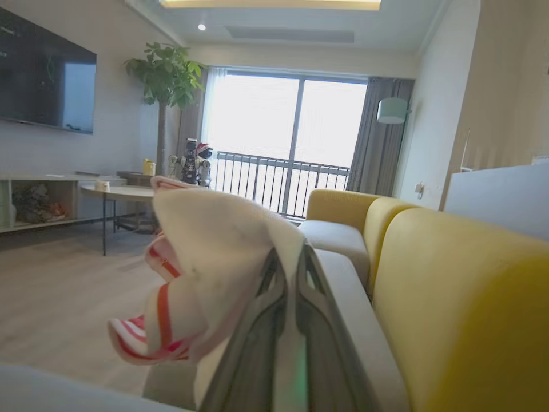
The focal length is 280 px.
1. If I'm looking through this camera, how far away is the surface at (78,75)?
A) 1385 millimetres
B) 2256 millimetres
B) 2256 millimetres
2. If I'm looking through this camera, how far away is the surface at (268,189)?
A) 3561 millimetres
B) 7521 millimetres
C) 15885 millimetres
A) 3561 millimetres
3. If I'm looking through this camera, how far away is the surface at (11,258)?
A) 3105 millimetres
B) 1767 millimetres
B) 1767 millimetres
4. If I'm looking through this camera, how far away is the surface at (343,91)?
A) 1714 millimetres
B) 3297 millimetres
B) 3297 millimetres
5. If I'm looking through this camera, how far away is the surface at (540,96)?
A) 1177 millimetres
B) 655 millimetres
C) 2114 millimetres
A) 1177 millimetres
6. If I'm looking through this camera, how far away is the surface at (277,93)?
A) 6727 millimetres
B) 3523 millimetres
B) 3523 millimetres
